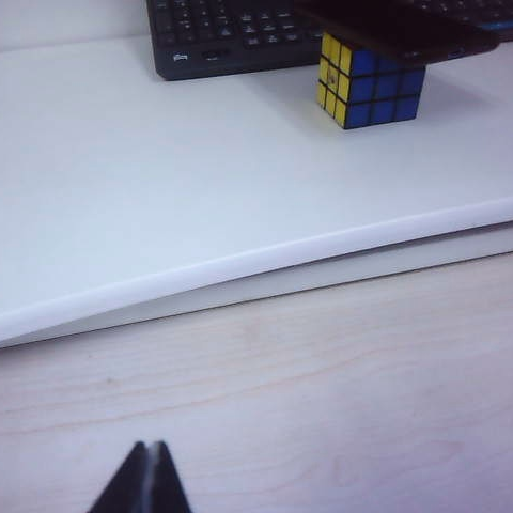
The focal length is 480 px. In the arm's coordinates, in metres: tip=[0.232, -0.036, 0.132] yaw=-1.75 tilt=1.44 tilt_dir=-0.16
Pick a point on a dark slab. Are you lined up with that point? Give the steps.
Dark slab: at (405, 32)
Where the gripper would land if it went straight down: below the picture
Error right in the picture ≈ 0.131 m
Error up in the picture ≈ 0.269 m
Picture right, in the arm's axes = (cos(yaw), sin(yaw)) = (cos(-1.75), sin(-1.75)) = (-0.178, -0.984)
Picture up, in the arm's axes = (-sin(yaw), cos(yaw)) = (0.984, -0.178)
Move = error right × picture right + error up × picture up = 0.131 × (-0.178, -0.984) + 0.269 × (0.984, -0.178) = (0.241, -0.177) m
New position = tip + move = (0.232, -0.036) + (0.241, -0.177) = (0.473, -0.213) m
Distance to move = √(0.241² + (-0.177)²) = 0.299 m
Lined up (within 0.02 m)? 0.299 ≥ 0.02, so no
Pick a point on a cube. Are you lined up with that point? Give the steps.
Cube: at (370, 88)
Where the gripper would land if it went straight down: below the picture
Error right in the picture ≈ 0.120 m
Error up in the picture ≈ 0.285 m
Picture right, in the arm's axes = (cos(yaw), sin(yaw)) = (cos(-1.75), sin(-1.75)) = (-0.178, -0.984)
Picture up, in the arm's axes = (-sin(yaw), cos(yaw)) = (0.984, -0.178)
Move = error right × picture right + error up × picture up = 0.120 × (-0.178, -0.984) + 0.285 × (0.984, -0.178) = (0.259, -0.169) m
New position = tip + move = (0.232, -0.036) + (0.259, -0.169) = (0.491, -0.205) m
Distance to move = √(0.259² + (-0.169)²) = 0.309 m
Lined up (within 0.02 m)? 0.309 ≥ 0.02, so no
